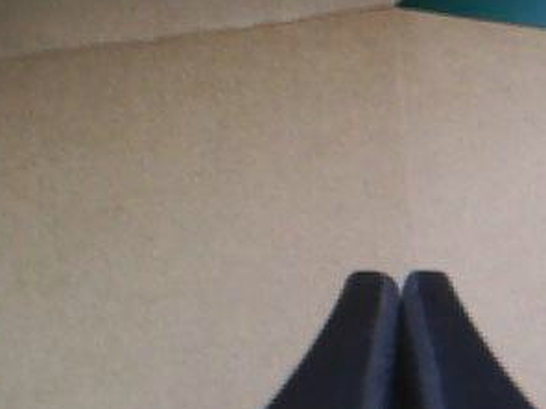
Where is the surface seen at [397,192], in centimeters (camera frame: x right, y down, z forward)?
(4.2, -0.4, 30.7)

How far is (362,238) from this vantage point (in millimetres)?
302

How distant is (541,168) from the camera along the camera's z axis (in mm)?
304

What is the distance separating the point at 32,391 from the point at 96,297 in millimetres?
33

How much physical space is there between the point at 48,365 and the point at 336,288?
0.299 feet

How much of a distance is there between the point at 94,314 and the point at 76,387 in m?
0.02

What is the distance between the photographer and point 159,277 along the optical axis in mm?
307

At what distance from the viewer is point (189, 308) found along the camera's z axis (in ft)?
0.99

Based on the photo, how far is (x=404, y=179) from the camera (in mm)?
308

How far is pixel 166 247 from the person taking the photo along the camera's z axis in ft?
1.02

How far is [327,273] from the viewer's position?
0.30 m

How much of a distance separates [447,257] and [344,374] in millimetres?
210

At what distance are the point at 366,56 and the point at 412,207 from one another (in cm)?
6.2

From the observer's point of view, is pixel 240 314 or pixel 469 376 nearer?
pixel 469 376

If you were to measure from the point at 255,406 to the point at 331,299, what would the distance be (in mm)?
39

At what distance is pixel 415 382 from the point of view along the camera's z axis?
0.09m

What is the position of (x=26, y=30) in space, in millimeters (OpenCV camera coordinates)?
(-88, -63, 337)

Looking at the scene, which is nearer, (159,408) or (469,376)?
(469,376)

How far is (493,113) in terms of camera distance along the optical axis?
1.033 ft

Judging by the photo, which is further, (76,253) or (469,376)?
(76,253)

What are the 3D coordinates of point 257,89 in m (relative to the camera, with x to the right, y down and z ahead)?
(-0.006, -0.041, 0.328)
